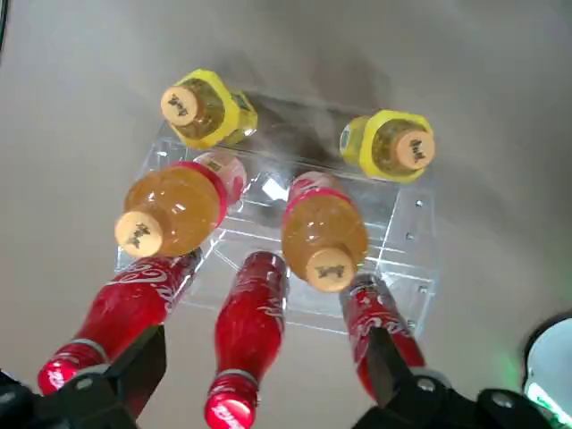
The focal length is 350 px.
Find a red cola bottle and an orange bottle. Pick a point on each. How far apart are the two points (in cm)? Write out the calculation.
Red cola bottle: at (248, 330), depth ≈ 23.0 cm
Orange bottle: at (324, 234), depth ≈ 23.2 cm
Gap across the image ≈ 8.1 cm
Depth gap = 23.2 − 23.0 = 0.2 cm
Total distance = √(gap across the image² + depth gap²) = √(8.1² + 0.2²) = 8.1 cm
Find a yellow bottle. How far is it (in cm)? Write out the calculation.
Location: (390, 145)
Edges: (381, 177), (394, 111)
Span in the image = √((394 − 381)² + (177 − 111)²) = 67 px
Real span ≈ 5.8 cm
Depth = focal length × real span / span in the image = 350 × 5.8 / 67 = 30.3 cm
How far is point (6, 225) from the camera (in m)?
0.521
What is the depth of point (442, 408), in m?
0.088
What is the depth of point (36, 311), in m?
0.557
